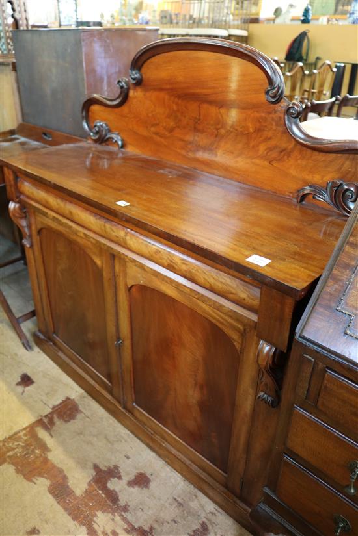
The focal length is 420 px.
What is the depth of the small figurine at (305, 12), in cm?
654.7
